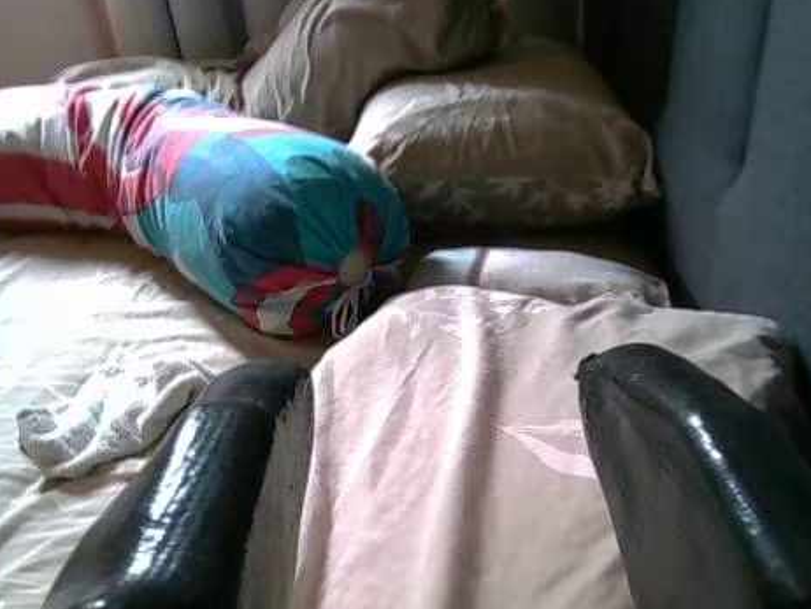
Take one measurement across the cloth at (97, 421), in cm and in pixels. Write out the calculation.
Actual span ≈ 16.9 cm
Endpoints: (30, 457), (201, 367)
Span in the image = √((201 - 30)² + (457 - 367)²) = 193 px
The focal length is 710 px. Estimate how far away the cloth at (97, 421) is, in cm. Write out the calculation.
Depth = focal length · actual span / span in the image = 710 · 16.9 / 193 = 62.2 cm
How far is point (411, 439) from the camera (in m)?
0.45
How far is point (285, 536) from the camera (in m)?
0.08
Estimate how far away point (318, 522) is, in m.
0.40
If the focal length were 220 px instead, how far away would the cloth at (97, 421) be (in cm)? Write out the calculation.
Depth = focal length · actual span / span in the image = 220 · 16.9 / 193 = 19.3 cm
